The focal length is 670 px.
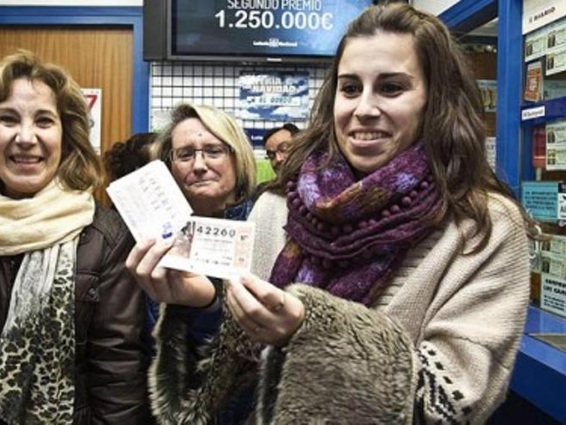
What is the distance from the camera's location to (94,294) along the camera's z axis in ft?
4.72

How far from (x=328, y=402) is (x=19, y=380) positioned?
72 cm

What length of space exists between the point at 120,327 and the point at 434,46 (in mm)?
857

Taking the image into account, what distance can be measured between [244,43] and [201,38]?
0.24 m

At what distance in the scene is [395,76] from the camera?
3.77ft

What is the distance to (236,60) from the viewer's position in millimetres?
3755

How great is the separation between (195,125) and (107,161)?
1203 mm

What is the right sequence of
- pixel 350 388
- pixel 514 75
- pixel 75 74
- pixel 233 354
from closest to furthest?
pixel 350 388, pixel 233 354, pixel 514 75, pixel 75 74

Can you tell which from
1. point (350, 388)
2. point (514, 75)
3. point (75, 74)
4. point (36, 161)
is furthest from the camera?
point (75, 74)

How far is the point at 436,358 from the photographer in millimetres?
1044

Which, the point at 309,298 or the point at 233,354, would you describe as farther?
the point at 233,354

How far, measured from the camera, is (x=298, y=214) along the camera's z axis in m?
1.22

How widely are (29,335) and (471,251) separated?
913 mm

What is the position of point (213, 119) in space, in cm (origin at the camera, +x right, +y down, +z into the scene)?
(-21, -28, 200)

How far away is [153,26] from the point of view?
3696mm

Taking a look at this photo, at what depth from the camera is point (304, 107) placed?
392 cm

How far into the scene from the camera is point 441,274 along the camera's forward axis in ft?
3.61

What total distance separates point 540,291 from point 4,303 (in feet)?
5.50

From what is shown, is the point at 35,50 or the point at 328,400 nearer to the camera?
the point at 328,400

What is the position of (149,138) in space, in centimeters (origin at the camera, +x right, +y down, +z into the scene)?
(-57, -32, 284)

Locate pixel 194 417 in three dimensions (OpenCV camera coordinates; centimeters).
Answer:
(-17, 39, 126)

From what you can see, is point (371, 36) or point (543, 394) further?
point (543, 394)

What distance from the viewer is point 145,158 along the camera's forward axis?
2678 millimetres
